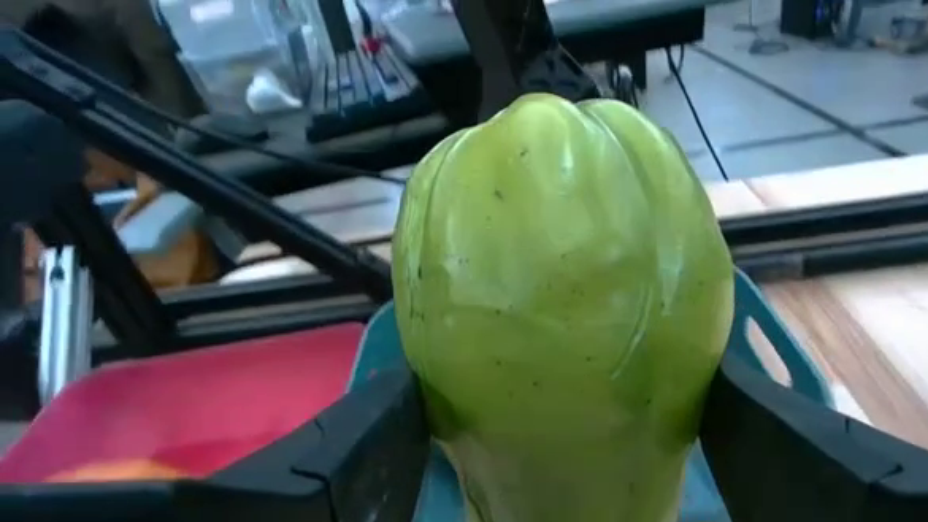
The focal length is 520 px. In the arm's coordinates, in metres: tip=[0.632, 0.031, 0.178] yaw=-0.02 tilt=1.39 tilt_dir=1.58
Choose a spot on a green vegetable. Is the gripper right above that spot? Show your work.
Green vegetable: pixel (565, 268)
Spot straight below the gripper: (564, 379)
Offset right in the picture: about 0.002 m
Offset up in the picture: about -0.010 m, ignoring height (the point only appears above the landing spot because of the viewpoint)
Picture right, in the arm's axes = (cos(yaw), sin(yaw)) = (cos(-0.02), sin(-0.02)) = (1.000, -0.020)
Picture up, in the arm's axes = (-sin(yaw), cos(yaw)) = (0.020, 1.000)
Move = offset right * picture right + offset up * picture up = 0.002 * (1.000, -0.020) + (-0.010) * (0.020, 1.000) = (0.002, -0.010) m
New position = tip + move = (0.632, 0.031) + (0.002, -0.010) = (0.634, 0.021) m
Distance to move = sqrt(0.002^2 + (-0.010)^2) = 0.010 m
Lined up (within 0.02 m)? 0.010 < 0.02, so yes
